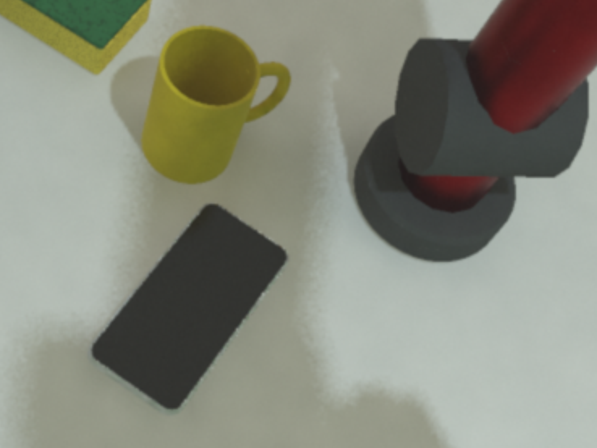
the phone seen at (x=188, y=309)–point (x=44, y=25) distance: 0.249 metres
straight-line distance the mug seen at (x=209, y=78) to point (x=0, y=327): 0.240 metres
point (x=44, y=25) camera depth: 0.820 metres
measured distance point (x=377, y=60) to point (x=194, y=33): 0.206 metres
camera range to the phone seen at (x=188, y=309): 0.751 metres
